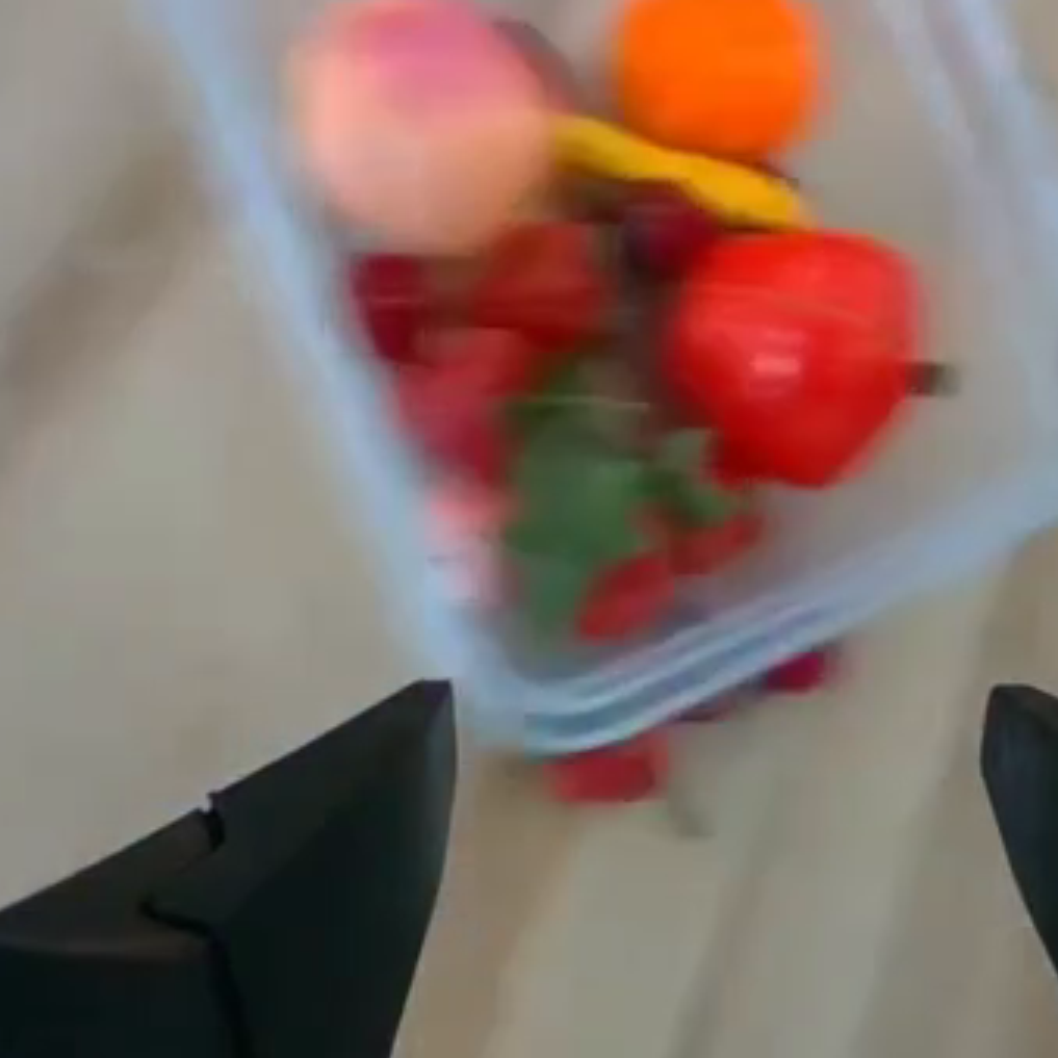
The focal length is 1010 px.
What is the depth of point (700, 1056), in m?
0.245
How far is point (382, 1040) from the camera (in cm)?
8.5
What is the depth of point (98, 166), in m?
0.215
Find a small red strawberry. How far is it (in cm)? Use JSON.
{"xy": [391, 276], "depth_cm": 21.5}
